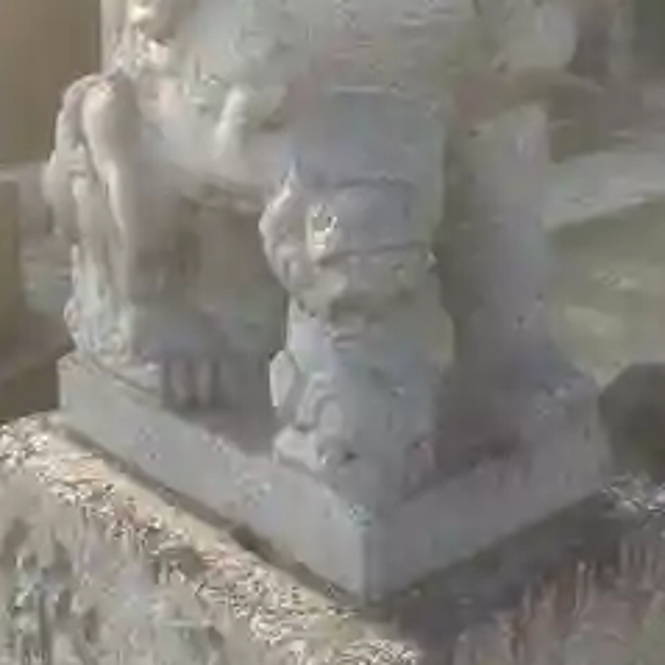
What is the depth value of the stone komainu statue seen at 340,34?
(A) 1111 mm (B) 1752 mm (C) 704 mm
B
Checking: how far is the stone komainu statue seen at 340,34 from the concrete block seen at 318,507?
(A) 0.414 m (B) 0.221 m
A
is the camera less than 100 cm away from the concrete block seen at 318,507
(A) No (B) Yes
A
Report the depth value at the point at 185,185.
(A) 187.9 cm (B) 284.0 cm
A
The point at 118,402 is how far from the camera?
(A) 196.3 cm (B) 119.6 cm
A
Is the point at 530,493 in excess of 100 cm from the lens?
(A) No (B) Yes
B
